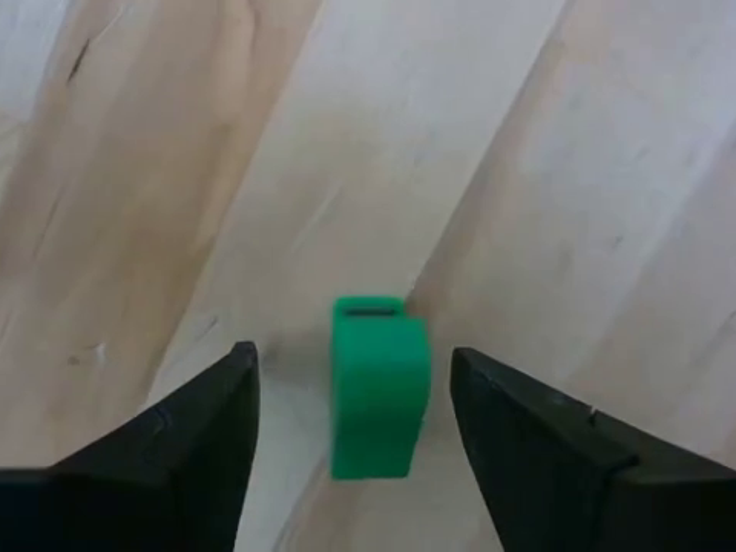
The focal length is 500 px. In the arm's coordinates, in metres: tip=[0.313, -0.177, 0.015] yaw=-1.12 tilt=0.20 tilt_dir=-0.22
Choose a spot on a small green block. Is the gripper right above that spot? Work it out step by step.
Small green block: pixel (377, 382)
Going straight down, the gripper lands at: (358, 367)
Gap right in the picture ~ 0.002 m
Gap up in the picture ~ 0.001 m
Picture right, in the arm's axes = (cos(yaw), sin(yaw)) = (cos(-1.12), sin(-1.12)) = (0.436, -0.900)
Picture up, in the arm's axes = (-sin(yaw), cos(yaw)) = (0.900, 0.436)
Move = gap right * picture right + gap up * picture up = 0.002 * (0.436, -0.900) + 0.001 * (0.900, 0.436) = (0.002, -0.001) m
Target = tip + move = (0.313, -0.177) + (0.002, -0.001) = (0.315, -0.178) m
Distance to move = sqrt(0.002**2 + (-0.001)**2) = 0.002 m
Lined up (within 0.02 m)? 0.002 < 0.02, so yes
